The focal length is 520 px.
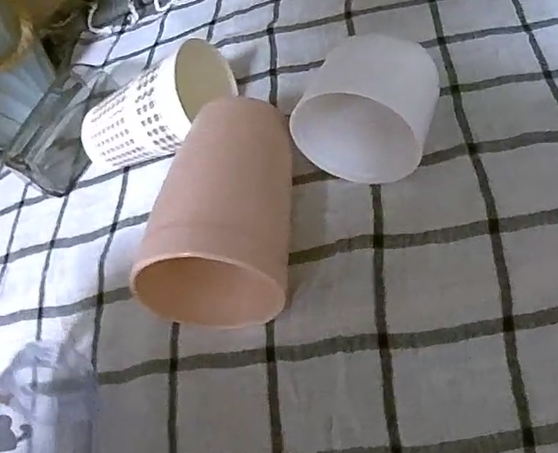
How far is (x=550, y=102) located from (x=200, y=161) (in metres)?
0.20

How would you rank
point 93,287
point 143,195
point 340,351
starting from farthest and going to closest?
point 143,195, point 93,287, point 340,351

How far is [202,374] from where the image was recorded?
26.0 centimetres

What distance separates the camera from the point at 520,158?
0.847 feet

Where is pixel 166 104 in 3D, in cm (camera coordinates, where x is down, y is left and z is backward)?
(-7.4, 6.9, -30.2)

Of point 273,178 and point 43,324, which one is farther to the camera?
point 43,324

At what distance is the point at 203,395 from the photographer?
10.00 inches

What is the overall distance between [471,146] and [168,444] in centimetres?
22.5

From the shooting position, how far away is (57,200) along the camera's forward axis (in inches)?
15.64

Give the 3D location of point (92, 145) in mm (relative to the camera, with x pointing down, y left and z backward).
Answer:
(-61, 130, -344)

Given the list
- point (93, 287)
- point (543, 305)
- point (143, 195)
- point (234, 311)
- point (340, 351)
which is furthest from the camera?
point (143, 195)

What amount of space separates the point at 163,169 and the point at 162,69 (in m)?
0.08

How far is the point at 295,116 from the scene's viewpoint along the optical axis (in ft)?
0.85

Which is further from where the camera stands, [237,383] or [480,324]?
[237,383]

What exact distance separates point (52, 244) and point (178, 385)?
0.17 m

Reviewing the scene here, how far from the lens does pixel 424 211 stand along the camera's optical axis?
261mm

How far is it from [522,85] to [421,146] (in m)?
0.10

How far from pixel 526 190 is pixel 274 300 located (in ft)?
0.45

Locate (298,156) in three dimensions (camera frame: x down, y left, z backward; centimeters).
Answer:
(-4.2, -1.0, -31.3)

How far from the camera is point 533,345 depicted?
203mm

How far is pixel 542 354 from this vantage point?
0.20 m

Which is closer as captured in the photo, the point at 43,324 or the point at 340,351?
the point at 340,351

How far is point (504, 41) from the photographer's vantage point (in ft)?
1.03
